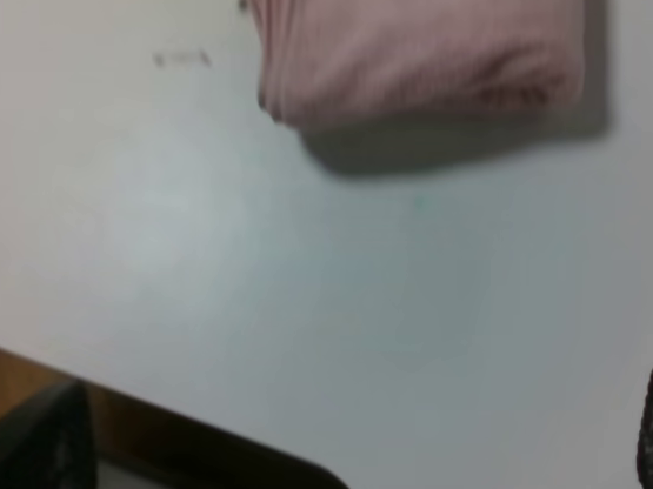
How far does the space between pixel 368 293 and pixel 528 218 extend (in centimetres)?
10.3

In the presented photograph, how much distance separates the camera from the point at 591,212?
40.9 centimetres

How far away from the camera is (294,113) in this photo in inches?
16.54

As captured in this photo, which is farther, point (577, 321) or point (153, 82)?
point (153, 82)

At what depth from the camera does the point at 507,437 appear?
384 mm

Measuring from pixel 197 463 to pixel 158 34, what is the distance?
28.1 centimetres

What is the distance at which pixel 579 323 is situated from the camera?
0.39 metres

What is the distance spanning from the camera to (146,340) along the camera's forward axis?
17.14 inches

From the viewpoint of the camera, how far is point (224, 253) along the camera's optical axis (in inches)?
17.41

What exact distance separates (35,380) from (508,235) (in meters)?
0.29

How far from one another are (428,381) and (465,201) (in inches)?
4.25

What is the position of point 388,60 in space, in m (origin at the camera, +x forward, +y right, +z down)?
(0.404, 0.035, -0.104)

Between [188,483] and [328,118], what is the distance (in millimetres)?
223

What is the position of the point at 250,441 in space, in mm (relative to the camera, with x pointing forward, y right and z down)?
(407, -43, 111)

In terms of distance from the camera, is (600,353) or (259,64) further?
(259,64)

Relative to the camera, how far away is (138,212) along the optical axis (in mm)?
459

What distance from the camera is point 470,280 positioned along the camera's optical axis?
411mm

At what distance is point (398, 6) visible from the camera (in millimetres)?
411

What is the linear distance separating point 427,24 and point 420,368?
193 millimetres

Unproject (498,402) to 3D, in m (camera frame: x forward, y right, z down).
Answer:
(0.390, 0.093, 0.086)
